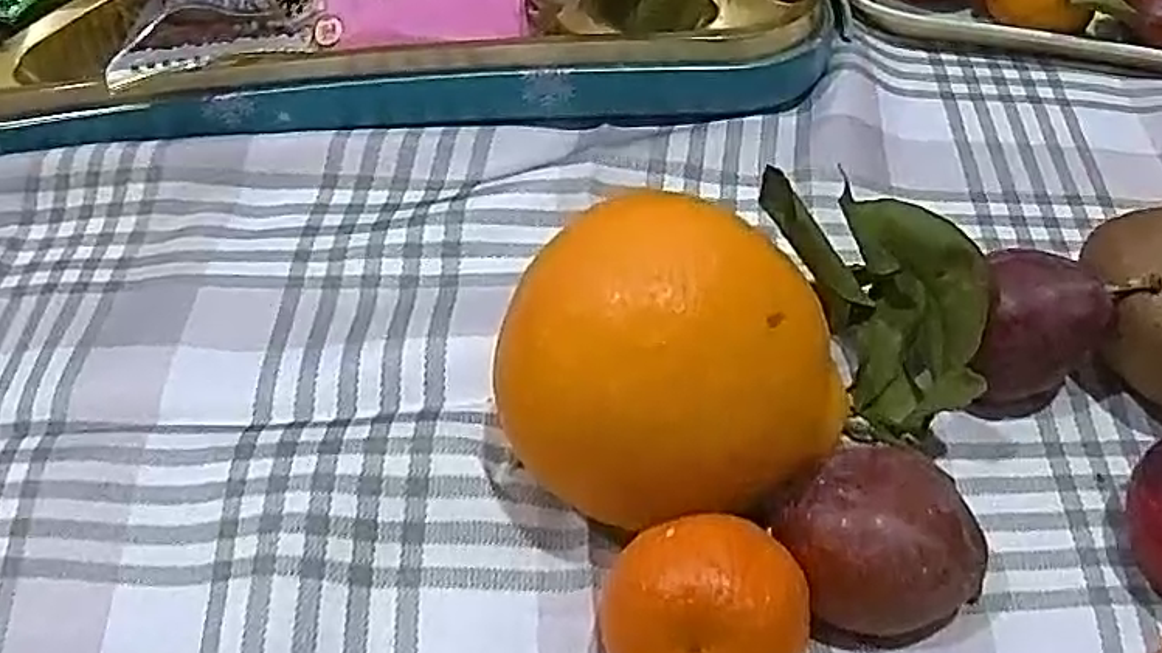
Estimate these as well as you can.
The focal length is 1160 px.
If you crop this photo from the bottom edge upward, is the big orange at (663, 357) the last of the two to be cut away, compared with the small mandarin at (705, 618)?
(A) yes
(B) no
Answer:
A
Which side of the big orange at (663, 357), left or right in the camera view, faces away from the purple plum?
(A) left
(B) right
Answer:
A
If the wrist rolled 180 degrees so the camera is upside down, would the purple plum show up to the right or left of the big orange at (663, 357)?
(A) right
(B) left
Answer:
B
